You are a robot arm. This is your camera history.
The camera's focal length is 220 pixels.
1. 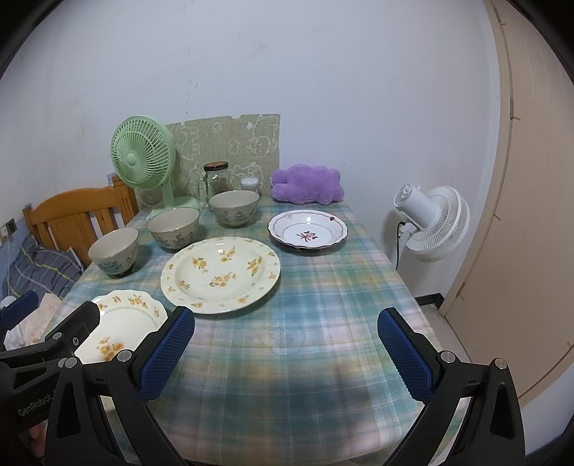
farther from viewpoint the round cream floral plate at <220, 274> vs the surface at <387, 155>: the surface at <387, 155>
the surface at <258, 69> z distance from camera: 20.6 inches
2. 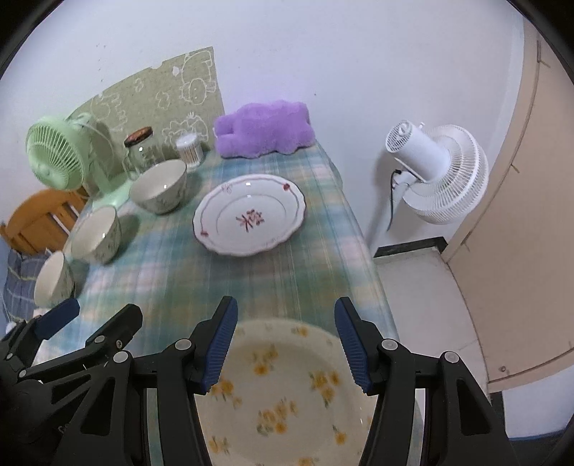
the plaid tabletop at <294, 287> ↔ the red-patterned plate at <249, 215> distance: 5.8 inches
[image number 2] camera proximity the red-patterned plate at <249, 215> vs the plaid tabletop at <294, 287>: the plaid tabletop
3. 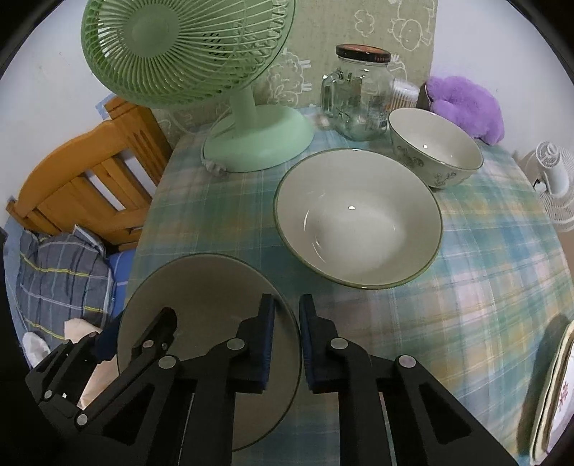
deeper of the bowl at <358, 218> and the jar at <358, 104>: the jar
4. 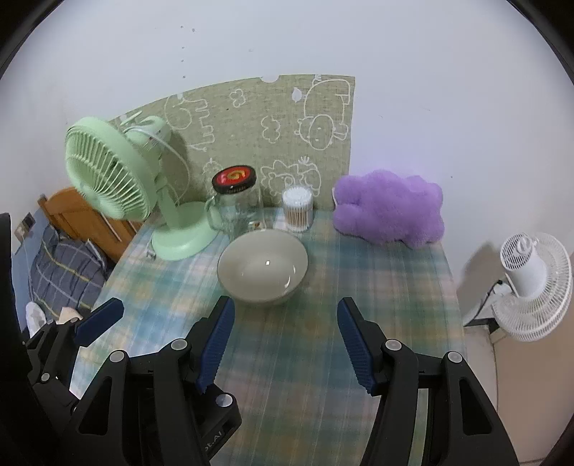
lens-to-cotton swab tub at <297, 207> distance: 15.2 inches
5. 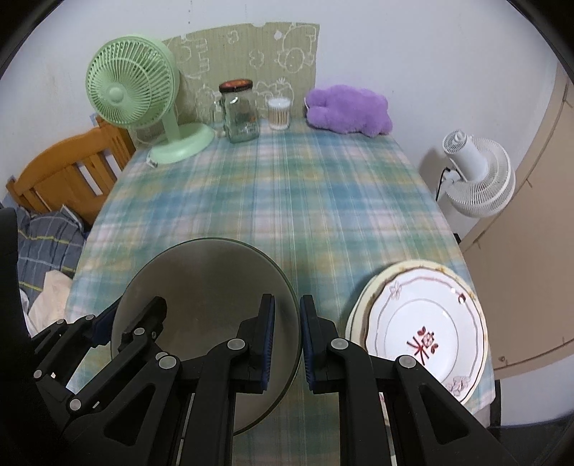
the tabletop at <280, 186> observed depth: 14.8 inches
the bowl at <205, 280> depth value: 5.8 inches
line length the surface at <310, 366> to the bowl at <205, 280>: 4.0 inches
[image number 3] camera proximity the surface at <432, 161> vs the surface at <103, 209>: the surface at <432, 161>
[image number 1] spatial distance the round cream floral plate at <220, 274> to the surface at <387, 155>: 27.5 inches
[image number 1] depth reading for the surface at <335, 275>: 15.6 inches
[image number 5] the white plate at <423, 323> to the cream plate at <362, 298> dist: 3.6 inches
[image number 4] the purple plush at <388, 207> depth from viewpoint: 13.6 inches
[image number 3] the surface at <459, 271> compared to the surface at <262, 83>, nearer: the surface at <459, 271>
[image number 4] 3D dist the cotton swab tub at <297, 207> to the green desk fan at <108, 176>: 12.2 inches
